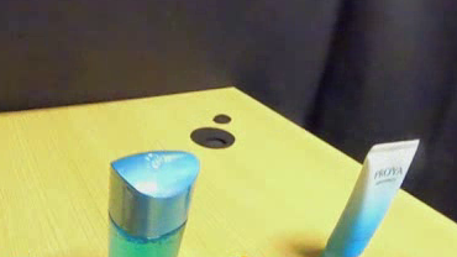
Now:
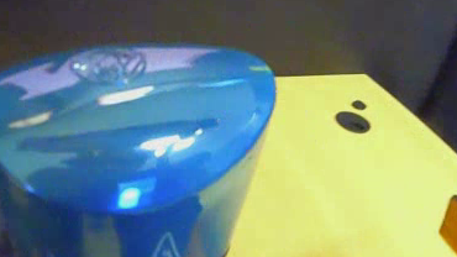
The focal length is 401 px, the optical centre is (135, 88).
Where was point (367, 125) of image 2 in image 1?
[231, 139]
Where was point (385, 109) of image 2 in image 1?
[257, 121]
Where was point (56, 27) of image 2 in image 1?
out of view
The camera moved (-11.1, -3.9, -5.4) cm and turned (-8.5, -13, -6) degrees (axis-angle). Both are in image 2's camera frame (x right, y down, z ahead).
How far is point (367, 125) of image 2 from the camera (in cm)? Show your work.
Same point in image 1: (231, 139)
Lens distortion: too large to triangulate
Depth ≈ 50.0 cm
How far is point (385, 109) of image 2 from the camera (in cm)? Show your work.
Same point in image 1: (257, 121)
Lens distortion: too large to triangulate
Depth ≈ 54.1 cm
